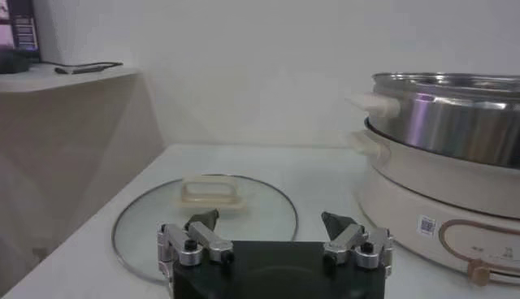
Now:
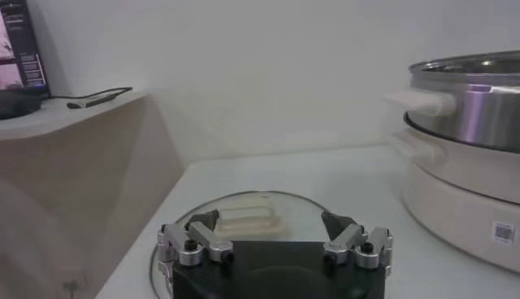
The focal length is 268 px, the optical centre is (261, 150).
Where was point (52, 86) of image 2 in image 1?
[43, 52]
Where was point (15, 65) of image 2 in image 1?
[8, 26]
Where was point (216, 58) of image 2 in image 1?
[207, 47]
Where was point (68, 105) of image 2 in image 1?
[56, 69]
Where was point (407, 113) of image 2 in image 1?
[368, 118]
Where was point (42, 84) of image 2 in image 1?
[33, 48]
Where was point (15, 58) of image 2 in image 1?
[9, 20]
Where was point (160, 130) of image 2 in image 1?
[145, 108]
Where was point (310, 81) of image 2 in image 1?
[293, 80]
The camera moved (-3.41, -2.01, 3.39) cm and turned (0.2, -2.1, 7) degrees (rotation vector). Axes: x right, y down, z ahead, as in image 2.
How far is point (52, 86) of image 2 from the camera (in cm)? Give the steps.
In image 1: (43, 52)
Lens distortion: small
Corrected for the turn = (43, 52) rotated by (-0.2, 2.1, -7) degrees = (49, 82)
Shift in y = 82 - 86 = -4 px, too small to triangulate
Depth ≈ 67.7 cm
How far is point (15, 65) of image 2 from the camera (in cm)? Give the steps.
In image 1: (8, 26)
Lens distortion: small
Corrected for the turn = (8, 26) rotated by (-0.2, 2.1, -7) degrees = (14, 61)
Shift in y = 61 - 65 = -4 px, too small to triangulate
Depth ≈ 62.9 cm
